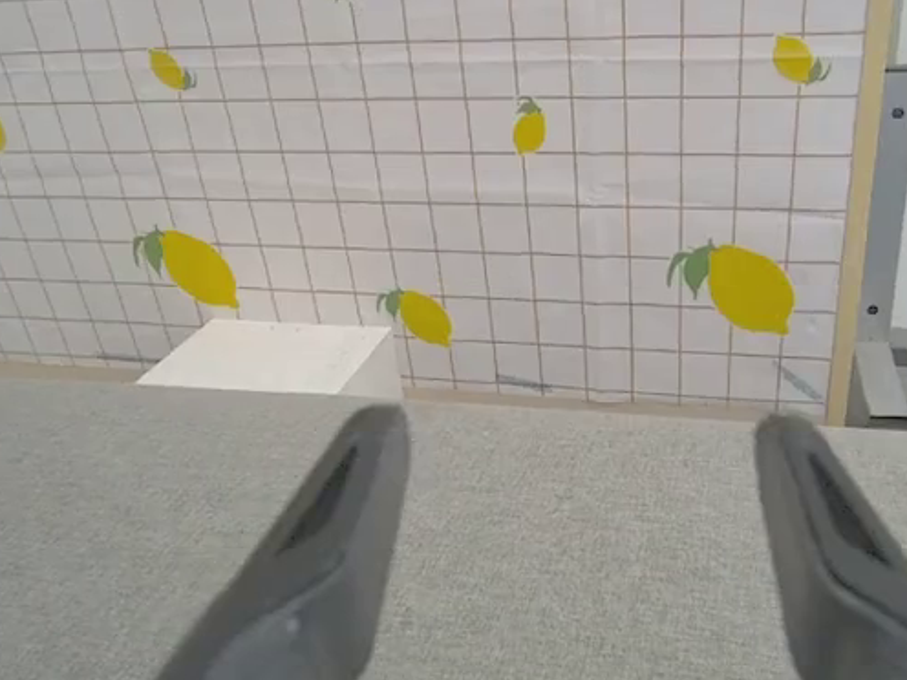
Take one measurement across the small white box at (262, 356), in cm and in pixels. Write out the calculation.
Physical span ≈ 24.1 cm
Edge pixels: (172, 351), (395, 364)
Apparent span = √((395 - 172)² + (364 - 351)²) = 223 px
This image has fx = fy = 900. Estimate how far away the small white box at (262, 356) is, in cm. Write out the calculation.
Depth = focal length · physical span / apparent span = 900 · 24.1 / 223 = 97.3 cm
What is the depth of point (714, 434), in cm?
37.7
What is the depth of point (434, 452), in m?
0.372
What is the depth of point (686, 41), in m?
0.767
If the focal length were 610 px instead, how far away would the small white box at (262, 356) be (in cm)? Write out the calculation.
Depth = focal length · physical span / apparent span = 610 · 24.1 / 223 = 65.9 cm
